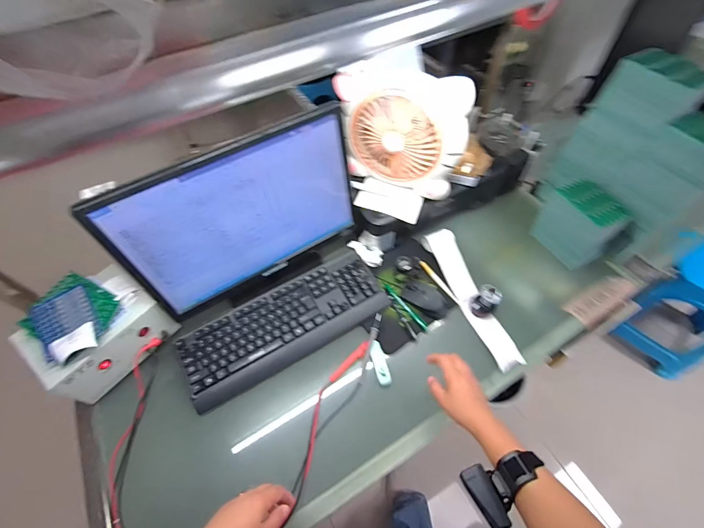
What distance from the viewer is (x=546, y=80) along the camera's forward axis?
69.30 inches

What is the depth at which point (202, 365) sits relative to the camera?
2.154 feet

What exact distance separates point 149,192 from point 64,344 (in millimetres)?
312

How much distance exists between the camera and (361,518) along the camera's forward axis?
3.677 feet

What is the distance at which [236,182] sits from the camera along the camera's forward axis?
0.571m

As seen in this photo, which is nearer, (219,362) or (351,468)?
(351,468)

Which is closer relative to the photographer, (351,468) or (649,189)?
(351,468)

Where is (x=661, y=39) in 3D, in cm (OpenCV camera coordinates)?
(98.5, -71.5, 106.4)

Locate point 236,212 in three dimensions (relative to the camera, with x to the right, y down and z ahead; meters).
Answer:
(-0.211, -0.095, 0.612)

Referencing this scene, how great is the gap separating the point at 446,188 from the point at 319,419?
1.771 feet

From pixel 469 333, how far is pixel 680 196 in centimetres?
47.4

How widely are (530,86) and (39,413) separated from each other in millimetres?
2613

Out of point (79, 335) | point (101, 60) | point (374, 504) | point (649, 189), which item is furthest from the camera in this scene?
point (374, 504)

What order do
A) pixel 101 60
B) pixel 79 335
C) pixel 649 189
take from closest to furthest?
1. pixel 101 60
2. pixel 79 335
3. pixel 649 189

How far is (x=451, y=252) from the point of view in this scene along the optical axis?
803mm

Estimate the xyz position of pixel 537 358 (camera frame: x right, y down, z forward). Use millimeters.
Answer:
(386, 197, 695)

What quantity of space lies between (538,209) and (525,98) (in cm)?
137.9

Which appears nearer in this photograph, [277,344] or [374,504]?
[277,344]

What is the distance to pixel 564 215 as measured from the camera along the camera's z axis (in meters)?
0.759

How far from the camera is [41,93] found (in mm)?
196

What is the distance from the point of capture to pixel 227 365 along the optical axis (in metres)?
0.660

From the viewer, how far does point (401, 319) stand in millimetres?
730

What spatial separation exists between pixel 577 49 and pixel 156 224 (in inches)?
79.22
